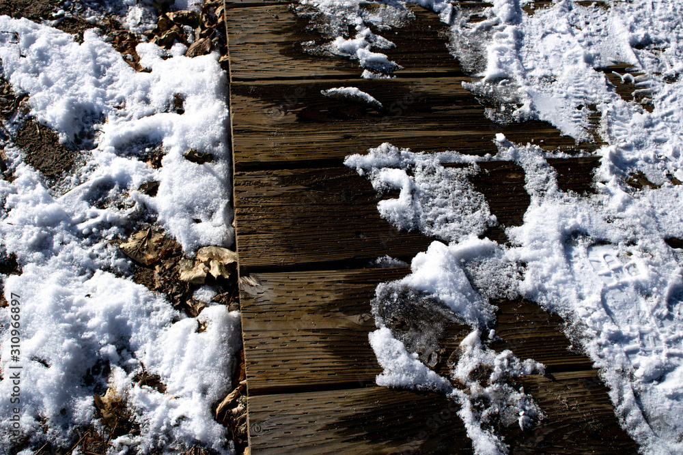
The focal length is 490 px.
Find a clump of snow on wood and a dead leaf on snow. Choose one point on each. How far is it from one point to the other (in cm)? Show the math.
Clump of snow on wood: pixel (352, 95), depth ~ 71.6 cm
Dead leaf on snow: pixel (143, 246), depth ~ 69.3 cm
Gap in the image plane ~ 37.1 cm
Depth gap = 71.6 - 69.3 = 2.3 cm
Straight-line distance = sqrt(gap in the image plane**2 + depth gap**2) = sqrt(37.1**2 + 2.3**2) = 37.2 cm
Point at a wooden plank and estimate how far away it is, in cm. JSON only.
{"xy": [370, 126], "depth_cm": 69.2}
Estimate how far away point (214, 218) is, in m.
0.709
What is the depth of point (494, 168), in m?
0.666
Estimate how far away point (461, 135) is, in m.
0.693
